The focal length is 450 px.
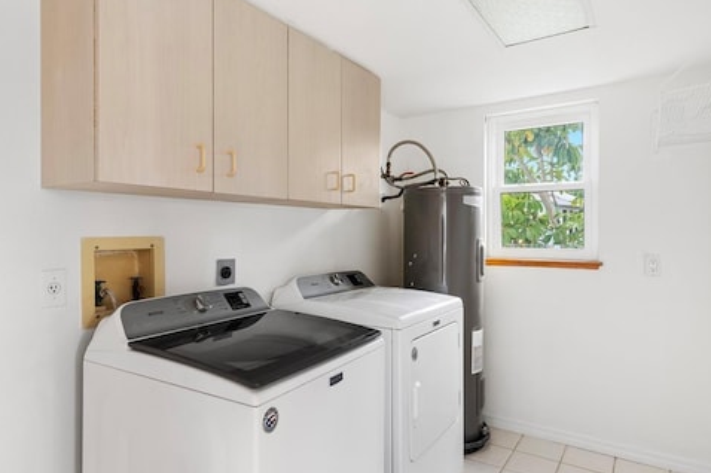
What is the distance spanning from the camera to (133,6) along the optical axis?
4.10ft

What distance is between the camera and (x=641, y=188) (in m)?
2.65

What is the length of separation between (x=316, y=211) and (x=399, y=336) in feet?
3.19

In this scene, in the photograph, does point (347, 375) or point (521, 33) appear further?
point (521, 33)

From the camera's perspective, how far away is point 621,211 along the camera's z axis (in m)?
2.71

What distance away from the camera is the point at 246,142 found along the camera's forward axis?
162 cm

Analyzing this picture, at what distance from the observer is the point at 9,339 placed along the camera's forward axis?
131 centimetres

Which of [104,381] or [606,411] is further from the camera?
[606,411]

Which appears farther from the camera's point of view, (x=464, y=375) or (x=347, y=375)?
(x=464, y=375)

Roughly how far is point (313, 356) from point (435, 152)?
223 cm

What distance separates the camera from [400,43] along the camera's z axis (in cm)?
208

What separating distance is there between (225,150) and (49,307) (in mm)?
758

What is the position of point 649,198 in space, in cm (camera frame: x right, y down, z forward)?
(163, -21, 264)

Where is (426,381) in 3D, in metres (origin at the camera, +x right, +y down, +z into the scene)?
(0.31, 0.64, 2.04)

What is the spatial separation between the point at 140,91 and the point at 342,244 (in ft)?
5.50

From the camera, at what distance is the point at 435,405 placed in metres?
2.13

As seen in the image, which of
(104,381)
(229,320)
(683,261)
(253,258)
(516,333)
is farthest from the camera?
(516,333)

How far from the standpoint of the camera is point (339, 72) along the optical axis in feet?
7.10

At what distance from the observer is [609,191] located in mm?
2742

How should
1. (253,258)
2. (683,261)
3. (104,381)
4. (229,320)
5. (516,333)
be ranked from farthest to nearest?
1. (516,333)
2. (683,261)
3. (253,258)
4. (229,320)
5. (104,381)

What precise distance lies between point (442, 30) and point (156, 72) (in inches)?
47.8

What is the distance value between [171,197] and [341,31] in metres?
1.00

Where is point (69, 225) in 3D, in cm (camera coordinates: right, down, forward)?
(-95, -4, 144)
